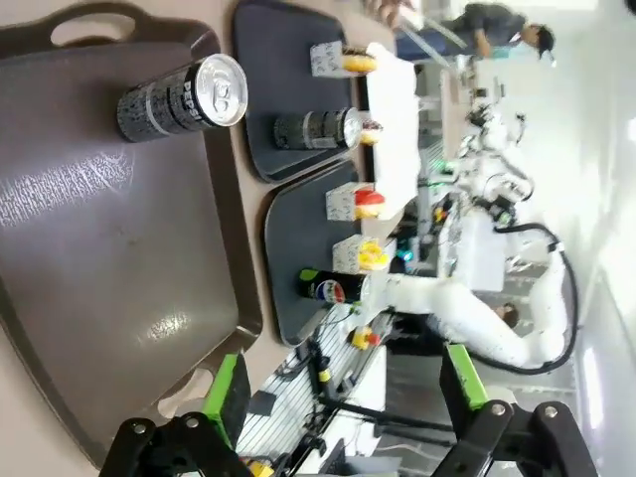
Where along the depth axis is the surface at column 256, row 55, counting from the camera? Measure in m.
0.427
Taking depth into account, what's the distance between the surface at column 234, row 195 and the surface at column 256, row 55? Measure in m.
0.197
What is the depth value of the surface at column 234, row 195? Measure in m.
0.397
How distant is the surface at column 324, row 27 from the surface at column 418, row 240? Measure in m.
2.518
